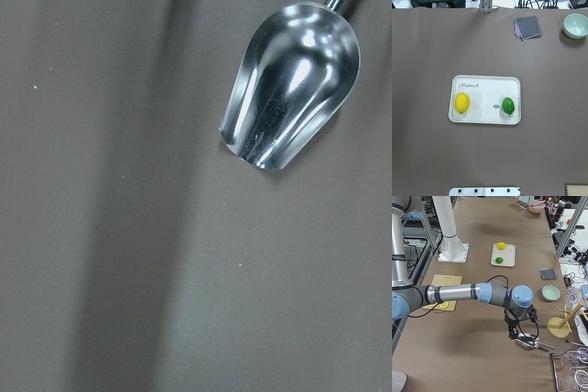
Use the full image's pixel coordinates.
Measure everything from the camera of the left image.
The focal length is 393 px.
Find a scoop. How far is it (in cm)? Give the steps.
Pixel: (294, 86)
Edges: (247, 47), (348, 94)
Size in the image = √((348 − 247)² + (94 − 47)²) = 111 px
Physical size ≈ 9.8 cm
Depth = focal length × physical size ÷ size in the image = 393 × 9.8 ÷ 111 = 34.7 cm
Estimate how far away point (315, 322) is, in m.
0.389
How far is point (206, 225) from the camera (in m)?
0.383
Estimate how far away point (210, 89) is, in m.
0.373
